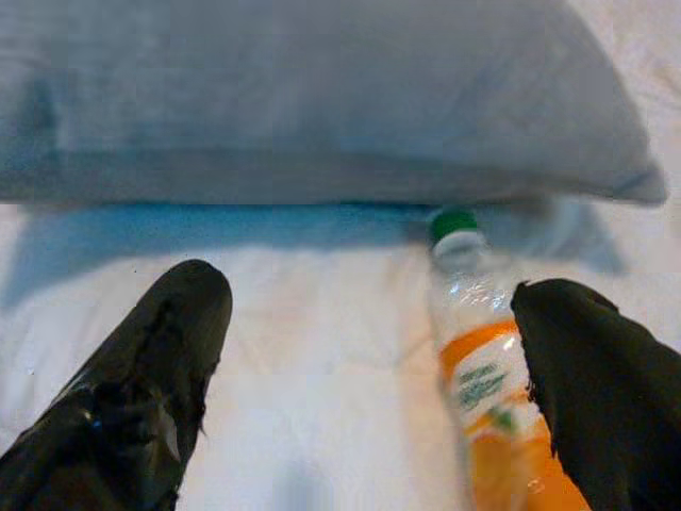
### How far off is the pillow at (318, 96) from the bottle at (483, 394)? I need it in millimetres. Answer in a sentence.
The bottle at (483, 394) and the pillow at (318, 96) sit about 159 millimetres from each other.

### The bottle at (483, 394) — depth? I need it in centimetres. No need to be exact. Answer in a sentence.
The estimated depth of the bottle at (483, 394) from the camera is 19 centimetres.

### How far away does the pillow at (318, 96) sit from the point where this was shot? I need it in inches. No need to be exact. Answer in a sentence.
The estimated depth of the pillow at (318, 96) from the camera is 8 inches.

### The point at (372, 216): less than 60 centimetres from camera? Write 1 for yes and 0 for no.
1

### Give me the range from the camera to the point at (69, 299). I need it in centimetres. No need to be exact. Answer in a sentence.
The camera is separated from the point at (69, 299) by 27 centimetres.

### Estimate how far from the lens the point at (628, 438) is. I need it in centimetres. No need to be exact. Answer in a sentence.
The distance from the camera to the point at (628, 438) is 6 centimetres.

